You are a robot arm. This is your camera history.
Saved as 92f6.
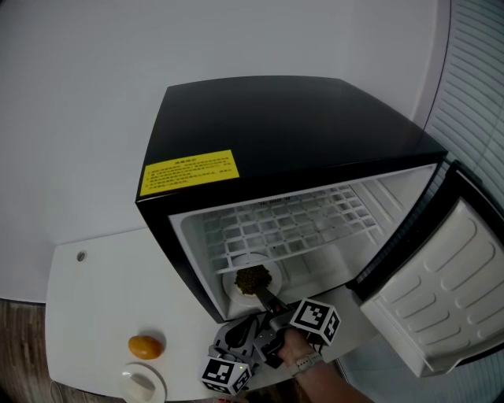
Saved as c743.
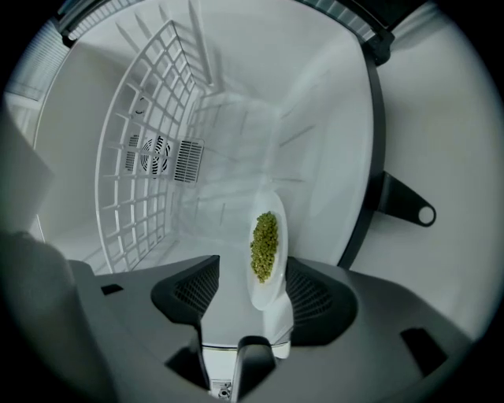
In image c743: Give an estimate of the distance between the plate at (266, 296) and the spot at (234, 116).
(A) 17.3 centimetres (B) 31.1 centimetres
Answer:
B
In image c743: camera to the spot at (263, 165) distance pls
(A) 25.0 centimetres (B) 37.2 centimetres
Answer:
A
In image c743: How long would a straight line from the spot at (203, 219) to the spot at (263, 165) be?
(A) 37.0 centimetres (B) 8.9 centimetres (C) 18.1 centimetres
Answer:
C
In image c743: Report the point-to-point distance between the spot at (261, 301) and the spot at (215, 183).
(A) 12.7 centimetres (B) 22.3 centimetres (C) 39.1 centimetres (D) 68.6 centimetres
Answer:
B
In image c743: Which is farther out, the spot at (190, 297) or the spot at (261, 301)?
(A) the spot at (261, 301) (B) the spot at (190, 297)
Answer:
A
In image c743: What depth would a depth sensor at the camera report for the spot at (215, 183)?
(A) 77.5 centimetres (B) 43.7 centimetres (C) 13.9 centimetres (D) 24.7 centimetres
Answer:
D
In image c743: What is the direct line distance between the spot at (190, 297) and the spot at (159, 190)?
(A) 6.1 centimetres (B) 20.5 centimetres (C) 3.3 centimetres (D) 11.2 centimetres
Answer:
B
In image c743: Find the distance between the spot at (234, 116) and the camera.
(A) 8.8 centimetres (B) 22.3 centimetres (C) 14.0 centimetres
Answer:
B
